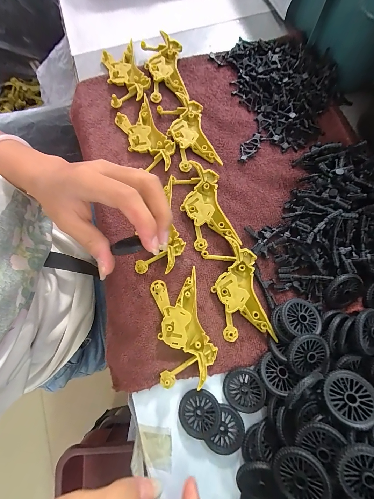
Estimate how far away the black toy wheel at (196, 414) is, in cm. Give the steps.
Opposite edges: (202, 389), (202, 440)
True size ≈ 4.7 cm
Size in pixels = 440 - 389 = 51 px
Focal length ≈ 220 px
Depth = focal length × true size / size in pixels = 220 × 4.7 / 51 = 20.3 cm
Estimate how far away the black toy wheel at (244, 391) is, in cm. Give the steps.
Opposite edges: (245, 368), (245, 413)
True size ≈ 4.2 cm
Size in pixels = 413 - 368 = 45 px
Depth = focal length × true size / size in pixels = 220 × 4.2 / 45 = 20.5 cm
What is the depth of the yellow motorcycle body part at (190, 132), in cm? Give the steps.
Opposite edges: (179, 92), (207, 161)
True size ≈ 9.1 cm
Size in pixels = √((207 - 179)² + (161 - 92)²) = 74 px
Depth = focal length × true size / size in pixels = 220 × 9.1 / 74 = 27.1 cm
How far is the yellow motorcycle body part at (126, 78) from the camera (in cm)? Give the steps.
Opposite edges: (103, 51), (122, 103)
True size ≈ 7.5 cm
Size in pixels = √((122 - 103)² + (103 - 51)²) = 55 px
Depth = focal length × true size / size in pixels = 220 × 7.5 / 55 = 30.0 cm
